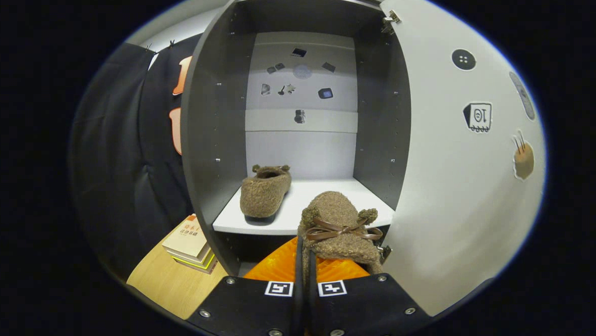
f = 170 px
- Pixel (276, 148) and the cabinet at (214, 132): distance? (Unit: cm) Use a full sentence.
- The estimated distance from the cabinet at (214, 132) to pixel (276, 148) is 24cm.
- Pixel (361, 160) and pixel (182, 247): distance? (Unit: cm) Use a full sentence.
- The estimated distance from pixel (182, 247) to pixel (361, 160) is 62cm.
- Pixel (214, 218) and pixel (186, 82): distance? (Unit: cm) Use a full sentence.
- The estimated distance from pixel (186, 82) to pixel (214, 218) is 25cm.
- Pixel (200, 275) and pixel (233, 110): distance? (Unit: cm) Use a full sentence.
- The estimated distance from pixel (233, 110) to pixel (200, 275) is 57cm.
- What's the distance to the cabinet at (214, 132) from the camera position? (Unit: cm) Use a full sentence.
- Measured from the camera, the cabinet at (214, 132) is 25cm away.
- Give me the range from the camera to pixel (186, 82). (Unit: cm) Use a full sentence.
- Pixel (186, 82) lies at roughly 15cm from the camera.
- which one closer to camera, pixel (214, 218) or pixel (276, 148)? Use a full sentence.
- Checking pixel (214, 218) against pixel (276, 148), the one with less depth is pixel (214, 218).
